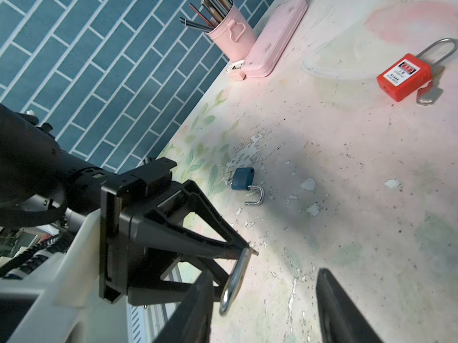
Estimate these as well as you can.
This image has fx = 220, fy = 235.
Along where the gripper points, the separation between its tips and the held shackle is 3.8 cm.
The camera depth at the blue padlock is 37.1 cm.
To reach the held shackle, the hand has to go left.
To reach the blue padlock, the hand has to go left.
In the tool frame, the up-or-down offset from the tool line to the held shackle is 5.7 cm down.
